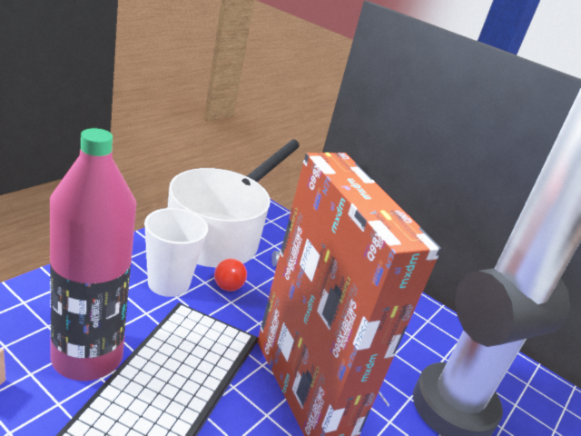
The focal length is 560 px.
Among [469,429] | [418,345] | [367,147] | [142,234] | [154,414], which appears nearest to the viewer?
[154,414]

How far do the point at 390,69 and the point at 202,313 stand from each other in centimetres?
69.9

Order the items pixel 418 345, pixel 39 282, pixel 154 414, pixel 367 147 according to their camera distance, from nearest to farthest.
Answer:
1. pixel 154 414
2. pixel 39 282
3. pixel 418 345
4. pixel 367 147

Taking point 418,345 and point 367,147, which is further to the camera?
point 367,147

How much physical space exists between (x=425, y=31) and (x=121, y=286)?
2.701 ft

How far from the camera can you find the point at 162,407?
662mm

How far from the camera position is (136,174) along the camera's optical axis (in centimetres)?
254.1

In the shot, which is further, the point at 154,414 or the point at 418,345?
the point at 418,345

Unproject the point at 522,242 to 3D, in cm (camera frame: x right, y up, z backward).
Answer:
(25.6, -2.8, -62.0)

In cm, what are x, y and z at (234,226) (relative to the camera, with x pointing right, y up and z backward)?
(-8.9, -1.4, -89.5)

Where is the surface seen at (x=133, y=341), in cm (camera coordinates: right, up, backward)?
(-21.2, -16.6, -76.0)

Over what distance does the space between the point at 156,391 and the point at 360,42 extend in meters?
0.88

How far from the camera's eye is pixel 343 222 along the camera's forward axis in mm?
587

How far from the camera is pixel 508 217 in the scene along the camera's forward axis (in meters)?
1.15

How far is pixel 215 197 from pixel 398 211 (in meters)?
0.53

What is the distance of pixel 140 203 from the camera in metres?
2.35

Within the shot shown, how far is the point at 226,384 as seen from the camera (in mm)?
715

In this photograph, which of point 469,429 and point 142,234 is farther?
point 142,234

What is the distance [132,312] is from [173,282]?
2.80 inches

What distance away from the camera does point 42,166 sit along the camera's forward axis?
2.27 m

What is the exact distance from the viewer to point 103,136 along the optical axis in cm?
56.5

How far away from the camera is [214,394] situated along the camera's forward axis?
697 millimetres

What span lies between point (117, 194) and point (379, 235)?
27.1 centimetres
